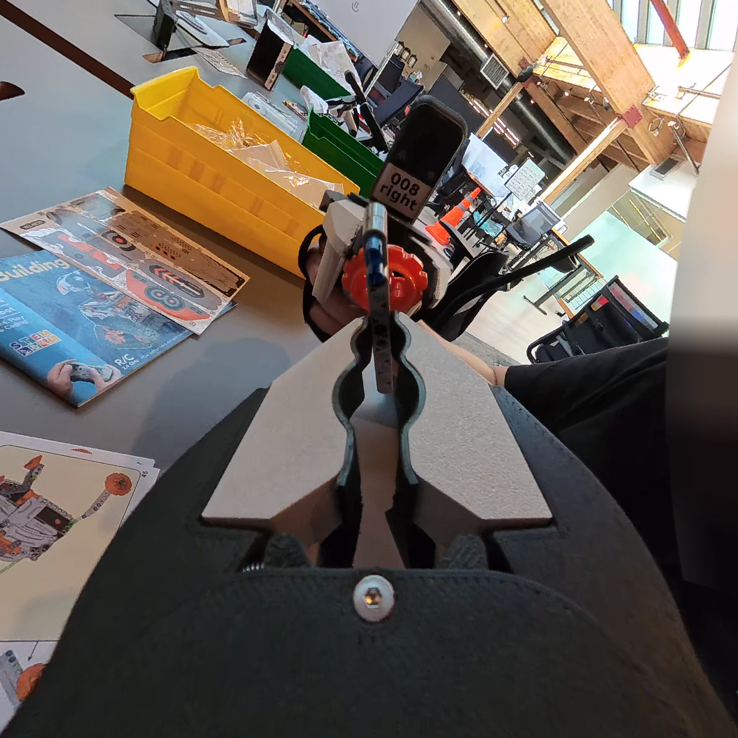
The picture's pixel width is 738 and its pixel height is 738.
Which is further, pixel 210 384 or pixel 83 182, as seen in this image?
pixel 83 182

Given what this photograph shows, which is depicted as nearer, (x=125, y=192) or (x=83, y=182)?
(x=83, y=182)

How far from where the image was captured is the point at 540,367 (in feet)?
1.483

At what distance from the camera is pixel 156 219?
1.335 feet

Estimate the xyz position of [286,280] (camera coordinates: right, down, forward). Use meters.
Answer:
(-0.111, -0.122, 0.489)

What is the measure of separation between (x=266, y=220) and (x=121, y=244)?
0.158m

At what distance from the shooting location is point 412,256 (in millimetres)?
154

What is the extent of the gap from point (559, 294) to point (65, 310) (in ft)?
17.655

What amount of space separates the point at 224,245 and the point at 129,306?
17.3 centimetres

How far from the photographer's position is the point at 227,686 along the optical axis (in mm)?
45

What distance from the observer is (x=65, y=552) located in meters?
0.203

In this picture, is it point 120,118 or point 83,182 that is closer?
point 83,182

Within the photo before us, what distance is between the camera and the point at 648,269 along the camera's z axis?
14.988 feet

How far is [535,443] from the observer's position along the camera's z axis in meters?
0.078

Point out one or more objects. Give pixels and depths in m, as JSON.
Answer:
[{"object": "blue booklet", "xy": [52, 321], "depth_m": 0.269}, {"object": "grey table", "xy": [75, 119], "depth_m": 0.428}, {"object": "open instruction page", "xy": [43, 537], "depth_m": 0.202}, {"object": "wheel", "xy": [409, 284], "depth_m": 0.153}, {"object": "sticker sheet", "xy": [135, 253], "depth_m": 0.356}, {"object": "thin grey perforated beam", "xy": [382, 353], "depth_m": 0.140}]

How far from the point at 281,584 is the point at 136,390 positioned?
0.277 meters

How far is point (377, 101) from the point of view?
165.92 inches

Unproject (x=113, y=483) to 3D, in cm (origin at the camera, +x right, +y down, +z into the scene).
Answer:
(-15.9, 7.1, 23.5)
